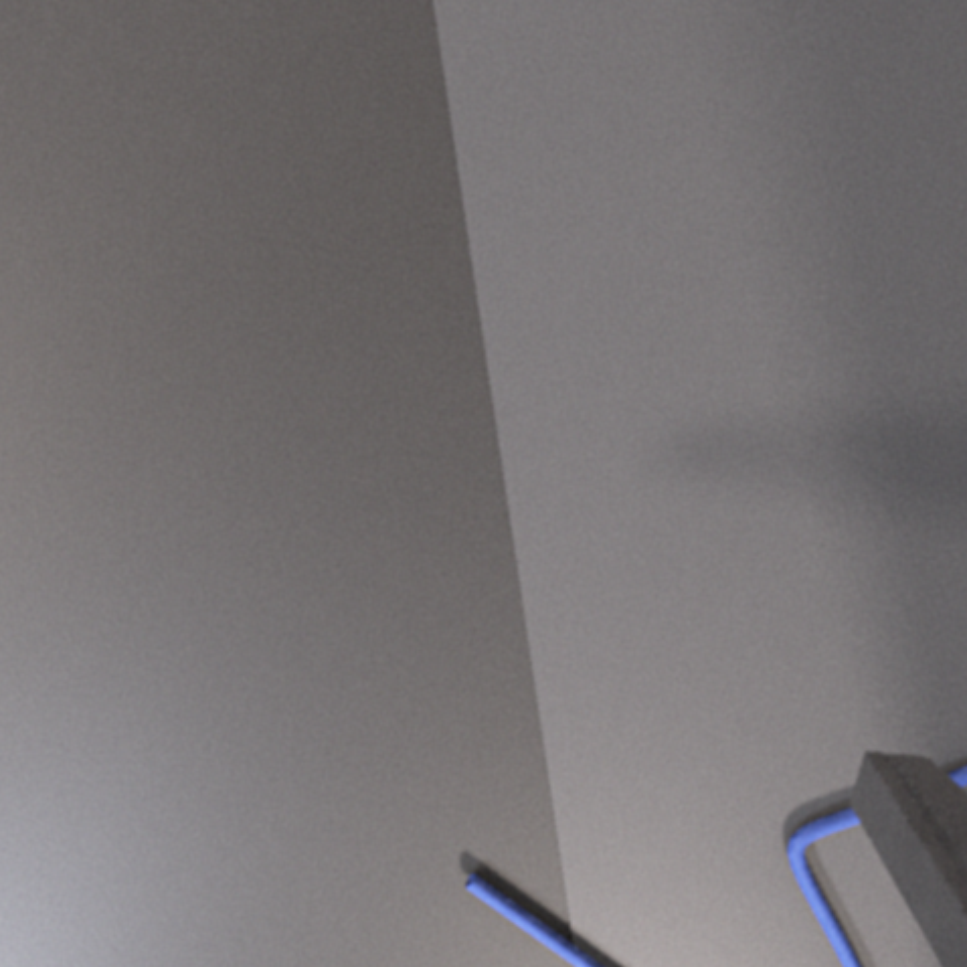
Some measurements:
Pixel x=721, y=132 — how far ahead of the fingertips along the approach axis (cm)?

10.2 cm along the approach axis.

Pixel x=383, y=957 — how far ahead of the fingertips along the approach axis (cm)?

5.8 cm along the approach axis.

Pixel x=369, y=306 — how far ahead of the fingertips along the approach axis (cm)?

9.6 cm along the approach axis.

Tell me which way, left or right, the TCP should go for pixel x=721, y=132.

From what I can see, right.

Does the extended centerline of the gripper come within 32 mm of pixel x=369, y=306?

Yes.

